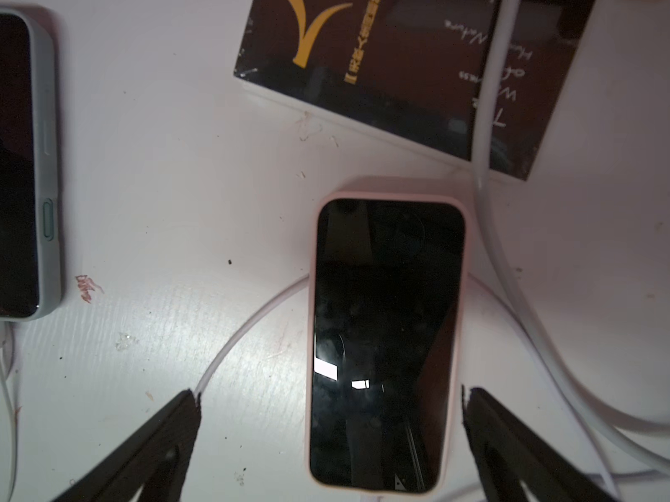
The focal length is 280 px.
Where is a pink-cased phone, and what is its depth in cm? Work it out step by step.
Location: (387, 343)
Edges: (312, 340), (454, 349)
Apparent size = sqrt((454 - 312)**2 + (349 - 340)**2) = 142 px
True size ~ 7.0 cm
Depth = focal length * true size / apparent size = 280 * 7.0 / 142 = 13.8 cm
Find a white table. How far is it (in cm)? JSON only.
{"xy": [174, 208], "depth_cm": 15.3}
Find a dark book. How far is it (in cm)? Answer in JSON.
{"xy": [387, 65], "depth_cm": 12.9}
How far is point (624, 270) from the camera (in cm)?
14.2
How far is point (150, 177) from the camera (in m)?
0.153
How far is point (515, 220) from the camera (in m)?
0.143
